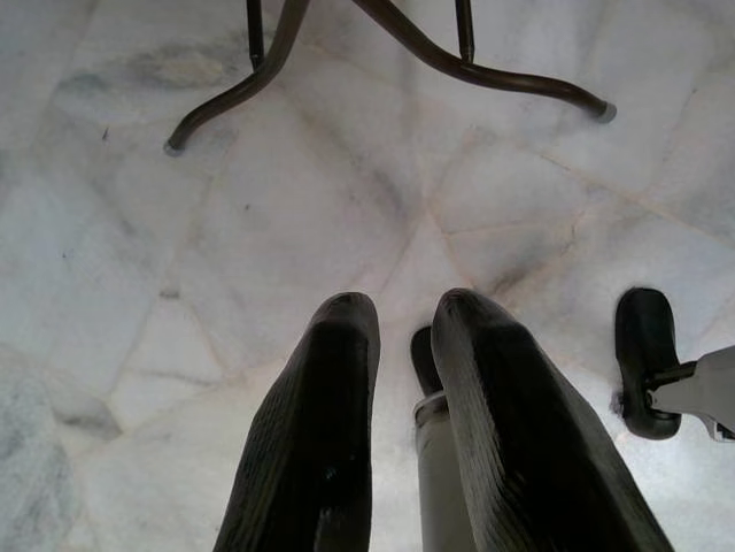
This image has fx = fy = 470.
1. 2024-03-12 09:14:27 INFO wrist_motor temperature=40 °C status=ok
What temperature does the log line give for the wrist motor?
The log line gives a wrist motor temperature of 40 °C.
2. how far away is the pale stone floor seen at (139, 230) from the camera in this shot
Report lengths in mm. A rough figure will do. Say it as you would aloud.
Seven hundred twenty-nine millimetres.
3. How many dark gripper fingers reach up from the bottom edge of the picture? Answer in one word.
Two
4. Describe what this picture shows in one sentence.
A robot's two dark gripper fingers point out over a pale marble-patterned floor, with brown metal legs at the top and black-and-grey parts at the lower right.
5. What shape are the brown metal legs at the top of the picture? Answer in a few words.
Curved tubes that splay outward
6. What depth would a depth sensor at the camera report for the point at (534, 296)? Report lengths in mm. A rough figure will do. Say it as you would aloud.
Six hundred forty-six millimetres.
7. Check whether the distance from the camera to the point at (476, 69) exceeds 700 millimetres. (Y/N)
N.
8. What's the z-distance of the point at (473, 204) from the camera? Report lengths in mm. A rough figure will do. Say it as you would aloud.
Six hundred sixty millimetres.
